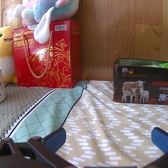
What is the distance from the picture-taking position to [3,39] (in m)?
0.376

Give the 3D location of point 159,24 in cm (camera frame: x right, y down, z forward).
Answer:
(22.3, -19.3, 34.7)

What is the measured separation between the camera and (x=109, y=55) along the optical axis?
0.440 m

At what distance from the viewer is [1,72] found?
408mm

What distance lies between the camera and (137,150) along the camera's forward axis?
0.152 meters

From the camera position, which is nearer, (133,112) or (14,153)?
(14,153)

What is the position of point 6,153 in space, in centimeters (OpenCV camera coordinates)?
(-5.7, 4.5, 7.4)

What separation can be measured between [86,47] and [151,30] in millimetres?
219

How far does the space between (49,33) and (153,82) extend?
0.259m

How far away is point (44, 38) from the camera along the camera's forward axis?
0.306 m

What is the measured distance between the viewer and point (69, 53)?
360 millimetres

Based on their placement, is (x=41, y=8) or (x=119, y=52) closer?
(x=41, y=8)

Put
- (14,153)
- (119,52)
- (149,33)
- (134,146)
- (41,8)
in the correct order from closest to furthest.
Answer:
(14,153) → (134,146) → (41,8) → (149,33) → (119,52)

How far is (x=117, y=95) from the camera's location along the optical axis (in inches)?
11.16

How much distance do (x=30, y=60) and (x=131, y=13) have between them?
0.339 m

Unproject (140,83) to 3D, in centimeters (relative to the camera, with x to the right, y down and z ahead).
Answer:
(11.4, -0.3, 26.0)

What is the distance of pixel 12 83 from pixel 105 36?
1.213 feet

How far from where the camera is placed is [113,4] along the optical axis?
371 mm

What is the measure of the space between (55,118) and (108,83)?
0.671ft

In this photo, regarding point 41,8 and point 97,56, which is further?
point 97,56

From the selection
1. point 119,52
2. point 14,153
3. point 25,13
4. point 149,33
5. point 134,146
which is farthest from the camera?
point 119,52

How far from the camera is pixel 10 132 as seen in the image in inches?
7.70

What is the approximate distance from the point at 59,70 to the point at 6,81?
0.220 metres
